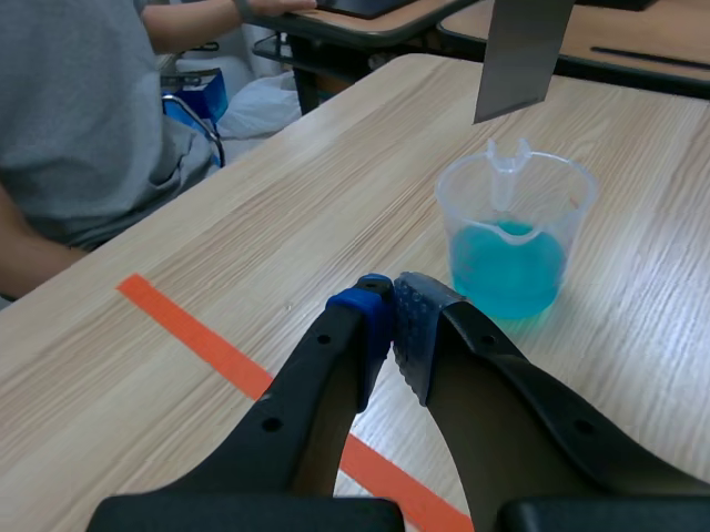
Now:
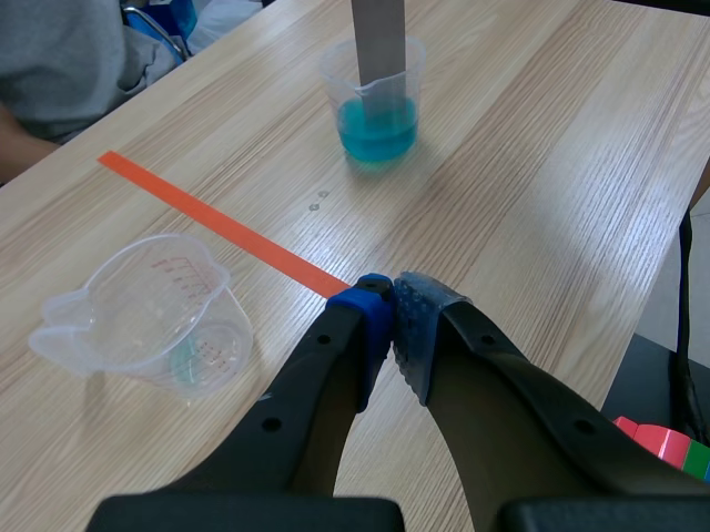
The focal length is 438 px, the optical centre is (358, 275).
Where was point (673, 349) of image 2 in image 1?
out of view
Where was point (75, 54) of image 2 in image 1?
[106, 145]
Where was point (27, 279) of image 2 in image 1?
out of view
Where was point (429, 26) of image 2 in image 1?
[529, 131]
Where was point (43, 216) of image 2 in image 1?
[33, 370]
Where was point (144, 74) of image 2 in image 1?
[179, 166]
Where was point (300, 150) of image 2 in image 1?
hidden
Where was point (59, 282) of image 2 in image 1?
[36, 494]
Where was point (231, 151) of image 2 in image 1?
[296, 285]
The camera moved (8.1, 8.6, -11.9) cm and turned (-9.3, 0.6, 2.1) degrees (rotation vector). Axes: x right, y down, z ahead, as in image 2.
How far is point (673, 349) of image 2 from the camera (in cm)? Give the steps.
In image 1: out of view, so can't triangulate
Depth ≈ 53.0 cm
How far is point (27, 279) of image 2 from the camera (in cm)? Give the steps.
In image 1: out of view, so can't triangulate
Depth ≈ 39.2 cm
